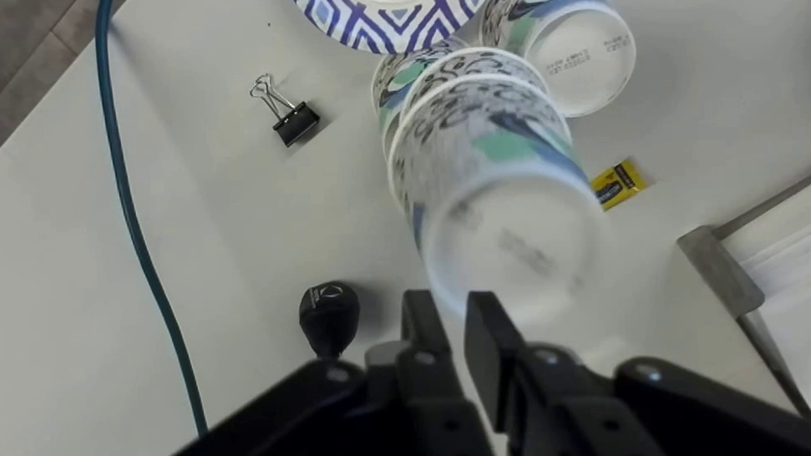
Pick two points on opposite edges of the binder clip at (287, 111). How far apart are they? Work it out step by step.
Actual size ~ 5.5 cm
Endpoints: (260, 77), (304, 133)
Size in the image = sqrt((304 - 260)**2 + (133 - 77)**2) = 71 px
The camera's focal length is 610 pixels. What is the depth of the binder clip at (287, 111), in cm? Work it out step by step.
Depth = focal length * actual size / size in the image = 610 * 5.5 / 71 = 47.3 cm
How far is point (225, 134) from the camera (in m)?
0.503
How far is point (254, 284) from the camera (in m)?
0.581
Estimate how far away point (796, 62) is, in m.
0.433
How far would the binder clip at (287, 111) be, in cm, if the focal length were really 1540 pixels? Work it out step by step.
Depth = focal length * actual size / size in the image = 1540 * 5.5 / 71 = 119.3 cm
